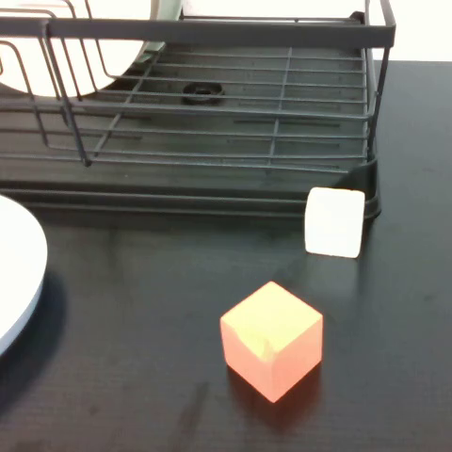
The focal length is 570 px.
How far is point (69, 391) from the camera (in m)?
0.302
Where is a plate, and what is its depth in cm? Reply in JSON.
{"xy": [14, 273], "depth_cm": 34.4}
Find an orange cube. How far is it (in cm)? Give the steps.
Pixel: (271, 339)
Opposite edges: (237, 372), (306, 304)
Span in the image = √((306 − 237)² + (372 − 304)²) = 97 px
Physical span ≈ 5.3 cm
Distance = focal length × physical span / span in the image = 570 × 5.3 / 97 = 31.1 cm
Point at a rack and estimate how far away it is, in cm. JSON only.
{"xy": [235, 33], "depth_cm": 34.1}
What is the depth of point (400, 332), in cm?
33.9
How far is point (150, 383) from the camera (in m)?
0.307
